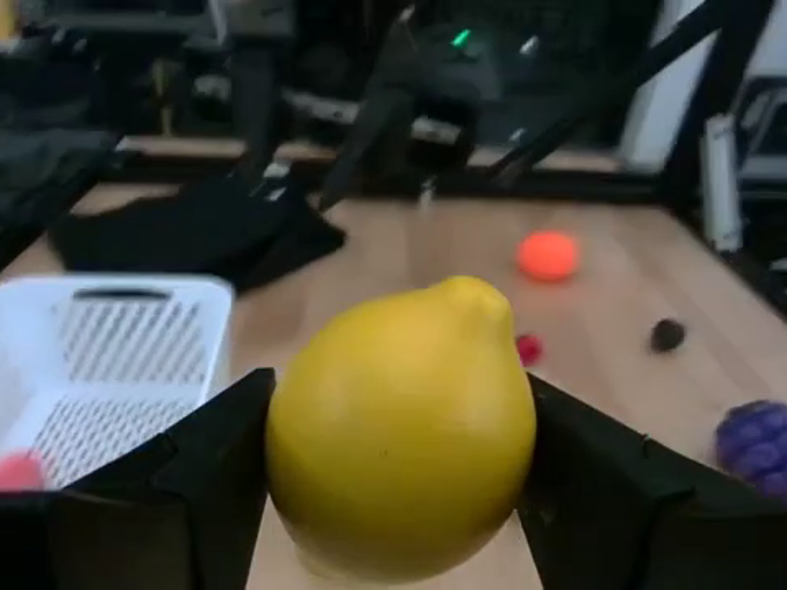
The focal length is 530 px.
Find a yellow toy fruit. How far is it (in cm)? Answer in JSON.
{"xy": [404, 418], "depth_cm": 7.5}
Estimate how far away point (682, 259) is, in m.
0.554
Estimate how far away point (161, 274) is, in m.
0.457
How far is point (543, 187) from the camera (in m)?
0.664
